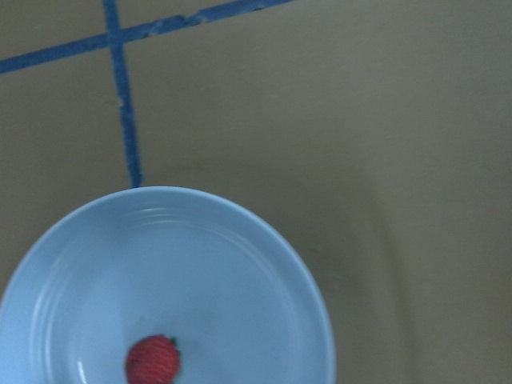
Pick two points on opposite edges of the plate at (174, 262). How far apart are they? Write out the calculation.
Physical size ≈ 18.3 cm
Edges: (9, 285), (315, 285)
Size in the image = 315 - 9 = 306 px
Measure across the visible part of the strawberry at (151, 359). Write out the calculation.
Physical size ≈ 3.4 cm
Edges: (126, 359), (178, 359)
Size in the image = 178 - 126 = 52 px
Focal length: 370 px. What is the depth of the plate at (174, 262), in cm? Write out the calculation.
Depth = focal length * physical size / size in the image = 370 * 18.3 / 306 = 22.1 cm
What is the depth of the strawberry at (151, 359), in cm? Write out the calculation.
Depth = focal length * physical size / size in the image = 370 * 3.4 / 52 = 24.2 cm
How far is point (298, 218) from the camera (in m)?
0.233
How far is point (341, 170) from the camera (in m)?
0.233
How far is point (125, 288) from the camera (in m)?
0.237
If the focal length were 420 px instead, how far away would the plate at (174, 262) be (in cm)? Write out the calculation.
Depth = focal length * physical size / size in the image = 420 * 18.3 / 306 = 25.1 cm
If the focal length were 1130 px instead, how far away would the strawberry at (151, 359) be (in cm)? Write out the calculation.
Depth = focal length * physical size / size in the image = 1130 * 3.4 / 52 = 73.9 cm
